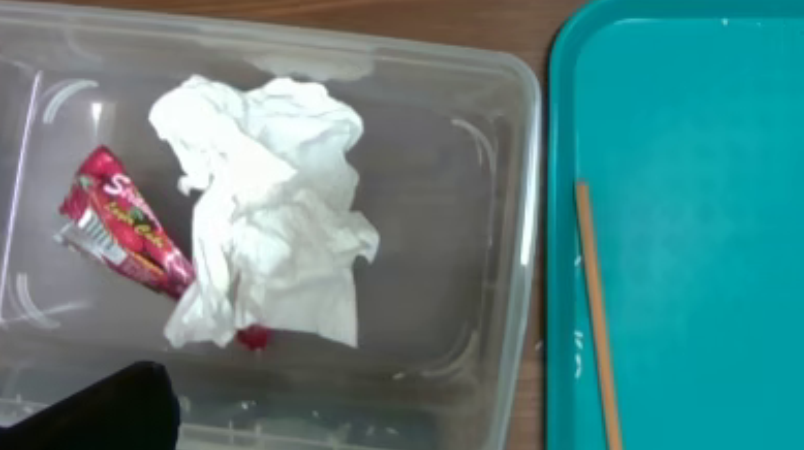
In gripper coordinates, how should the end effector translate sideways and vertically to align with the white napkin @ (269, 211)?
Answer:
Left 112 mm, down 93 mm.
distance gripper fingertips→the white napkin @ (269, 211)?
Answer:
Around 258 mm.
